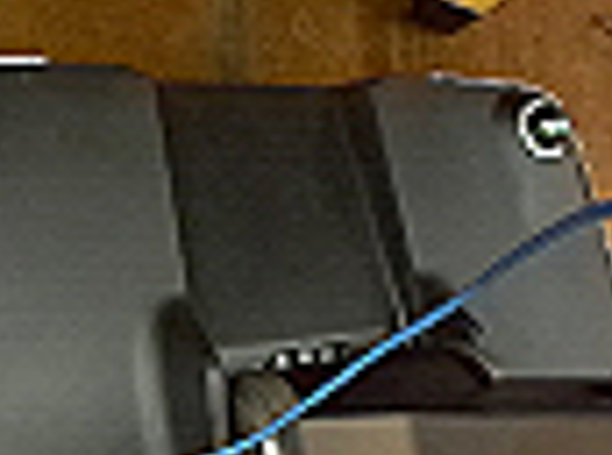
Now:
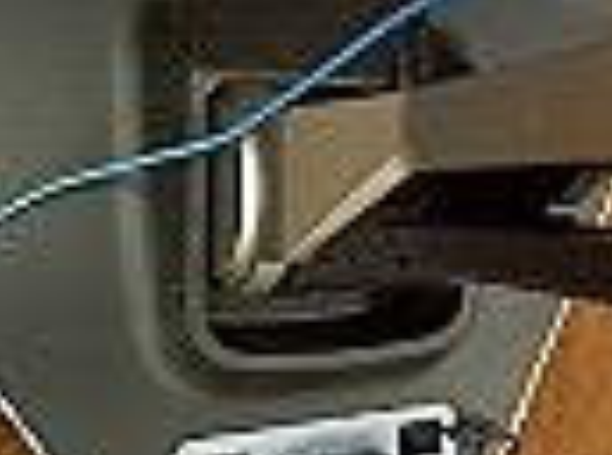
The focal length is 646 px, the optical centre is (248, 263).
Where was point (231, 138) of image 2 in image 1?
[254, 443]
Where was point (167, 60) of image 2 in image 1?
[185, 361]
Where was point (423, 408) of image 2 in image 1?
out of view
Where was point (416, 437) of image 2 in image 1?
out of view
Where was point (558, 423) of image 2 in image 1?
out of view
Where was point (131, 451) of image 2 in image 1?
out of view
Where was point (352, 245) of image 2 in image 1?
out of view
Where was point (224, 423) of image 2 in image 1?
out of view
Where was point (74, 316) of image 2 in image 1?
out of view
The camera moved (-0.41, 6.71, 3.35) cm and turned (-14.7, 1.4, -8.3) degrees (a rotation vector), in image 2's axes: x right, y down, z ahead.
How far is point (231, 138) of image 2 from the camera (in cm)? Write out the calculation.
In image 1: (254, 443)
Lens distortion: small
Corrected for the turn = (254, 443) rotated by (14.7, -1.4, 8.3) degrees = (225, 271)
Shift in y = 271 − 138 = 133 px
Pixels from centre = 271 − 263 = 8 px
Depth = (focal length × move down − pixels from centre × move ahead) / shift = (646 × 6.71 − 8 × 3.35) / 133 = (4334.66 − 26.8) / 133 = 4307.86 / 133 = 32.4 cm
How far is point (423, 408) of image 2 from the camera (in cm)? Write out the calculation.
In image 1: out of view, so can't triangulate
Depth ≈ 47.8 cm
